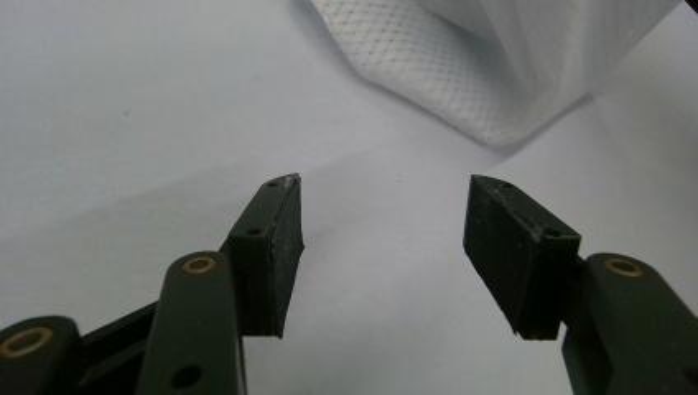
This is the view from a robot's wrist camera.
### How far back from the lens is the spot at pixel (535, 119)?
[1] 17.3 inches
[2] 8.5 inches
2

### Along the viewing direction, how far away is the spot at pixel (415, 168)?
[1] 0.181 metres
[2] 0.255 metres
1

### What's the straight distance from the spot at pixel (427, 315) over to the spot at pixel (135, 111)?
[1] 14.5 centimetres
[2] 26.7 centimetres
1

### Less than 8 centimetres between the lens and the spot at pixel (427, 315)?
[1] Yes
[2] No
2

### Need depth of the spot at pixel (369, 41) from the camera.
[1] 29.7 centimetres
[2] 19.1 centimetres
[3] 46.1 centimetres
2

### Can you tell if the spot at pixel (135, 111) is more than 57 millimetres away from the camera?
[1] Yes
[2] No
1

